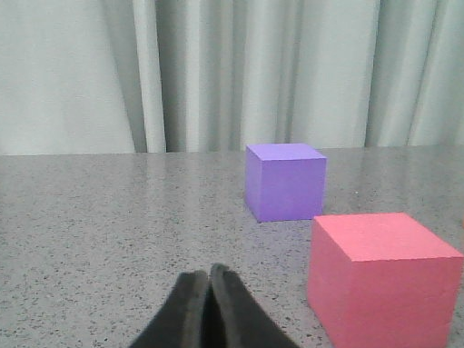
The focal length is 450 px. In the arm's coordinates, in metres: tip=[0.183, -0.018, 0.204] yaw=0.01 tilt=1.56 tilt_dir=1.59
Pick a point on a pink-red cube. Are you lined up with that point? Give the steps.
Pink-red cube: at (384, 276)
Where the gripper would land, going straight down: (205, 327)
Offset right in the image: about 0.094 m
Offset up in the image: about 0.104 m
Image right, in the arm's axes = (cos(yaw), sin(yaw)) = (cos(0.01), sin(0.01)) = (1.000, 0.010)
Image up, in the arm's axes = (-sin(yaw), cos(yaw)) = (-0.010, 1.000)
Move = offset right * image right + offset up * image up = 0.094 * (1.000, 0.010) + 0.104 * (-0.010, 1.000) = (0.093, 0.105) m
Goal = tip + move = (0.183, -0.018) + (0.093, 0.105) = (0.276, 0.087) m
Length of the move = sqrt(0.093^2 + 0.105^2) = 0.140 m
Lined up (within 0.02 m)? 0.140 >= 0.02, so no
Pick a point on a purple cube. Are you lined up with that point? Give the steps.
Purple cube: at (285, 173)
Where the gripper would land, going straight down: (205, 327)
Offset right in the image: about 0.075 m
Offset up in the image: about 0.288 m
Image right, in the arm's axes = (cos(yaw), sin(yaw)) = (cos(0.01), sin(0.01)) = (1.000, 0.010)
Image up, in the arm's axes = (-sin(yaw), cos(yaw)) = (-0.010, 1.000)
Move = offset right * image right + offset up * image up = 0.075 * (1.000, 0.010) + 0.288 * (-0.010, 1.000) = (0.072, 0.289) m
Goal = tip + move = (0.183, -0.018) + (0.072, 0.289) = (0.255, 0.271) m
Length of the move = sqrt(0.072^2 + 0.289^2) = 0.298 m
Lined up (within 0.02 m)? 0.298 >= 0.02, so no
